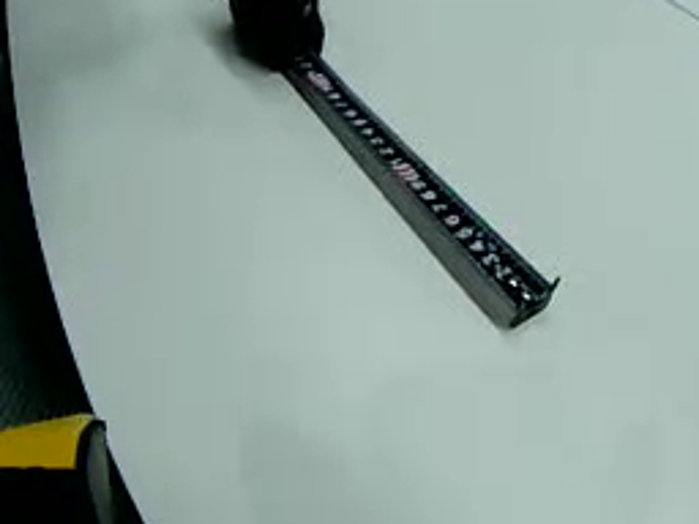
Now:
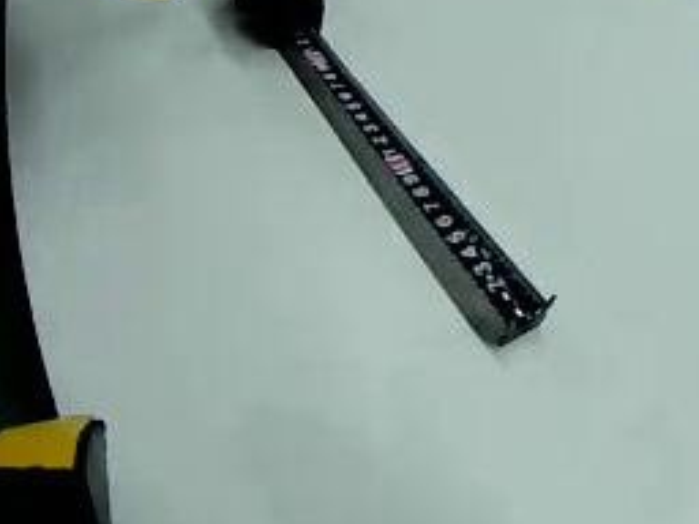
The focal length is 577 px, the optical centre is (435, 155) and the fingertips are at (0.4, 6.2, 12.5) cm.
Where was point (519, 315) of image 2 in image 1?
[526, 299]
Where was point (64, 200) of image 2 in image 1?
[81, 206]
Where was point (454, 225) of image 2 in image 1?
[461, 223]
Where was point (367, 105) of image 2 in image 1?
[371, 120]
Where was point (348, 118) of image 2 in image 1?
[354, 133]
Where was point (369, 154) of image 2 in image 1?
[377, 164]
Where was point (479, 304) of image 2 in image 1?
[489, 292]
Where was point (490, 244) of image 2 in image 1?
[496, 238]
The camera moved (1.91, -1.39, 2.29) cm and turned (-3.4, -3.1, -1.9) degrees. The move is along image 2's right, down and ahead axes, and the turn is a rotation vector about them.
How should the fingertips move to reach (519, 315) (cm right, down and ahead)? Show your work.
Same point in image 1: (526, 299)
Lens distortion: small
Corrected for the turn = (526, 299) rotated by (3.4, 3.1, 1.9) degrees = (553, 268)
Parallax in y = 268 - 315 = -47 px
Pixels from centre = 268 - 155 = 113 px
Depth = (focal length × move down - pixels from centre × move ahead) / parallax = (577 × (-1.39) - 113 × 2.29) / (-47) = (-802.03 - 258.77) / (-47) = -1060.8 / (-47) = 22.6 cm
Right of the camera ≈ 3.4 cm
Down from the camera ≈ 6.5 cm
From the fingertips = (right, down, depth) - fingertips = (3.4, 6.5, 22.6) - (0.4, 6.2, 12.5) = (3.0, 0.3, 10.1) cm
Between the fingers? no
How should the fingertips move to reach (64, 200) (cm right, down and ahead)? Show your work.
Same point in image 1: (81, 206)
Lens distortion: too large to triangulate
Depth by eye ≈ 25.9 cm
Right of the camera ≈ -19.6 cm
Down from the camera ≈ 2.4 cm
From the fingertips = (right, down, depth) - fingertips = (-19.6, 2.4, 25.9) - (0.4, 6.2, 12.5) = (-20.0, -3.8, 13.4) cm
Between the fingers? no
